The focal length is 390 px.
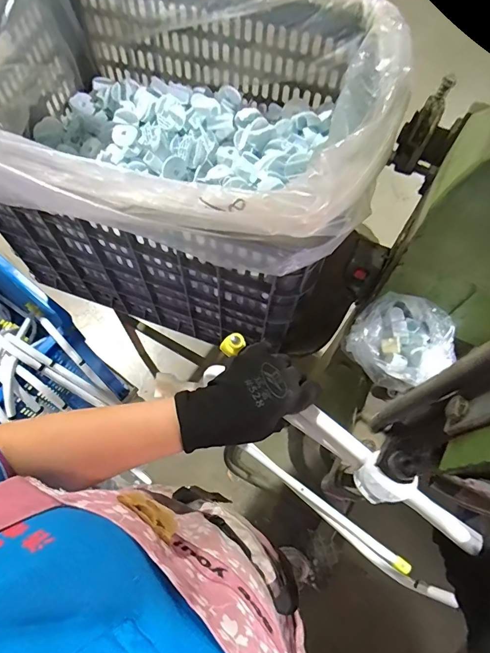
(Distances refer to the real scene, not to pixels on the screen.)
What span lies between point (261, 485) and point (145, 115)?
1127mm

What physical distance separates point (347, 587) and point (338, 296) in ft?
3.001

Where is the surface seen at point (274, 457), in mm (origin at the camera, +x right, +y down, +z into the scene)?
(97, 447, 1291)

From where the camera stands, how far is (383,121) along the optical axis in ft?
1.531

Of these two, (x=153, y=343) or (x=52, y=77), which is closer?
(x=52, y=77)

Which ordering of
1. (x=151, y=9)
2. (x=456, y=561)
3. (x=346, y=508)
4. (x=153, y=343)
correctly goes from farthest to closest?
1. (x=153, y=343)
2. (x=346, y=508)
3. (x=151, y=9)
4. (x=456, y=561)

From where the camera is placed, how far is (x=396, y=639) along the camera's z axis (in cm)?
97.4

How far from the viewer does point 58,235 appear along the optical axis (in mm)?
656

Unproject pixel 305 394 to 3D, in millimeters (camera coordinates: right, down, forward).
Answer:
(58, 68, 383)

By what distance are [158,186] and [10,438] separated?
0.972 ft

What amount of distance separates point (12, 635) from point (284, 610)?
1.098ft

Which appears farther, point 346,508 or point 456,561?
point 346,508

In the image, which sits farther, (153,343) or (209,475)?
(153,343)

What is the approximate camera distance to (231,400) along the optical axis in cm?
37.2

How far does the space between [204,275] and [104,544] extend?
1.481 ft

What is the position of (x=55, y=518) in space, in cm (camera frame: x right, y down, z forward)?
(-10.4, 10.7, 19.9)

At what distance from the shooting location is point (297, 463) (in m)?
1.272

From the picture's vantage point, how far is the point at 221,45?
29.16 inches

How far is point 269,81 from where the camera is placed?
0.763 metres

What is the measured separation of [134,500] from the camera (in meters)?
0.257

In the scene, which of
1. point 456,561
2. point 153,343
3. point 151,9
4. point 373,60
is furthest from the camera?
point 153,343

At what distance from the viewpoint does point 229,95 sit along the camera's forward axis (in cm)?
79.0

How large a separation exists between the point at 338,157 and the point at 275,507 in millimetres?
1188
